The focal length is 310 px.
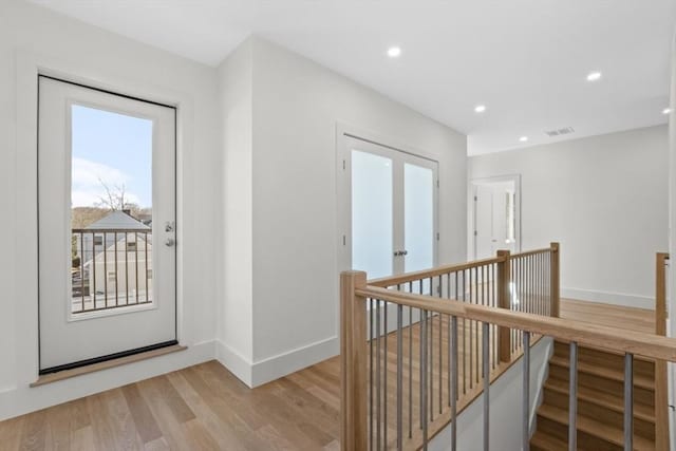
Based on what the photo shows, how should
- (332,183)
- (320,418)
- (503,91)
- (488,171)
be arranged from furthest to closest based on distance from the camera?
(488,171) → (503,91) → (332,183) → (320,418)

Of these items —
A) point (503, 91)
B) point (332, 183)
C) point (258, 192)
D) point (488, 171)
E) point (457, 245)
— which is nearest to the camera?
point (258, 192)

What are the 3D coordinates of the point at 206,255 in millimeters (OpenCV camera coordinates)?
(-1158, 260, 2729)

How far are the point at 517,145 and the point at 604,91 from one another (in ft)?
7.14

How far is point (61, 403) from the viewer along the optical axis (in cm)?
203

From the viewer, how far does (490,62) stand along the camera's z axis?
2.79m

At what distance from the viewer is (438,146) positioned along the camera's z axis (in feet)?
14.1

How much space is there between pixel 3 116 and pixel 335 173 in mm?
2250

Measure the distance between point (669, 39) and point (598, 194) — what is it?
119 inches

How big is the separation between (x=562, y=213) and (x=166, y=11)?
19.5 ft

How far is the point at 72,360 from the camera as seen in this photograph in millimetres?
2188

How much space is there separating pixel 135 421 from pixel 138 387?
45cm

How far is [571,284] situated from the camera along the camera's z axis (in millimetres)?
5074

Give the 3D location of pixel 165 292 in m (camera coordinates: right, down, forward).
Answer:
(-1.45, 0.56, 2.60)

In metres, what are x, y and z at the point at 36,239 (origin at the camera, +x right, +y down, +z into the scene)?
(-1.94, 0.09, 1.99)

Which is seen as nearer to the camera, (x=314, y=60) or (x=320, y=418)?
(x=320, y=418)

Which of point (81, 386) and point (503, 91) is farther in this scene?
point (503, 91)

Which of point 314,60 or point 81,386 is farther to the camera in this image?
point 314,60

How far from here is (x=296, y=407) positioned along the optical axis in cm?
202

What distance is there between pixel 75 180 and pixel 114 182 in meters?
0.23

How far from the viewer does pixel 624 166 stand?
4.65 m

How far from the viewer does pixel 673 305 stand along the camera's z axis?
6.97ft

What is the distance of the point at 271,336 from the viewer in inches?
94.2
